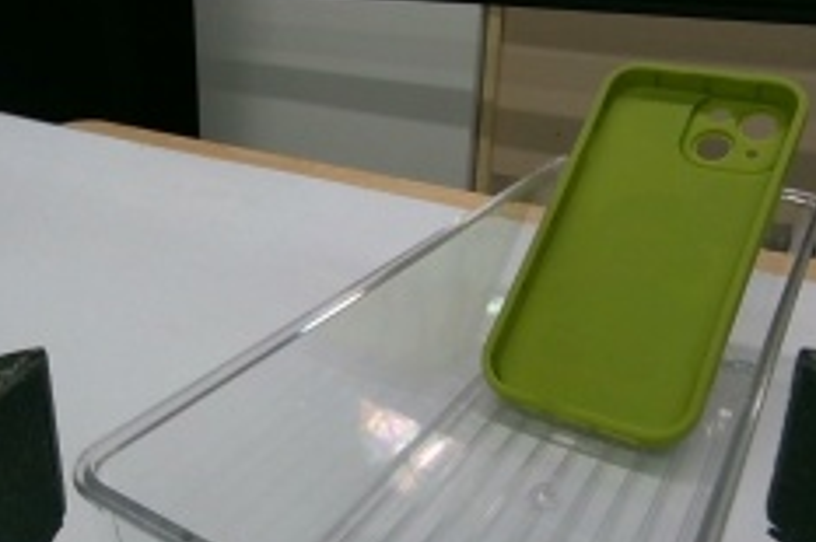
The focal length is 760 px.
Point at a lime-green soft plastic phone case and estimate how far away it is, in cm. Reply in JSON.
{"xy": [607, 340], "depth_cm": 27.1}
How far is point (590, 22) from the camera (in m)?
1.366
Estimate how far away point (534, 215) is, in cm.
30.2
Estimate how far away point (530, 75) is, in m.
1.468
